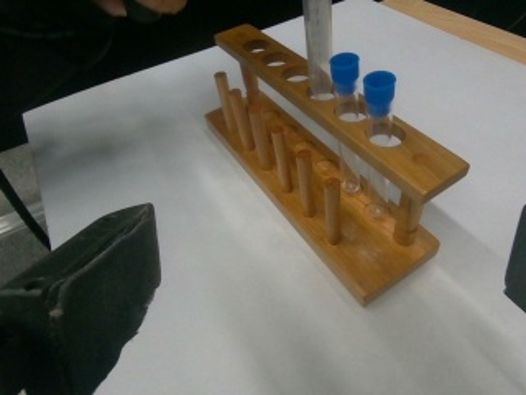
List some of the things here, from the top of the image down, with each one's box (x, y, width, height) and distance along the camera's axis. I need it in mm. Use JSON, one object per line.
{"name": "clear glass tube", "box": [302, 0, 30, 100], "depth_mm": 235}
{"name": "wooden test tube rack", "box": [205, 25, 263, 281], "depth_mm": 292}
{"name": "test tube with blue cap", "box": [330, 53, 35, 141], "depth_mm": 194}
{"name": "test tube with blue cap", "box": [363, 71, 33, 148], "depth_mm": 183}
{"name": "clear glass tube", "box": [335, 89, 30, 105], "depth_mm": 222}
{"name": "clear glass tube", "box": [368, 112, 25, 34], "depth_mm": 196}
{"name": "clear glass tube", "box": [365, 166, 25, 53], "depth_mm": 254}

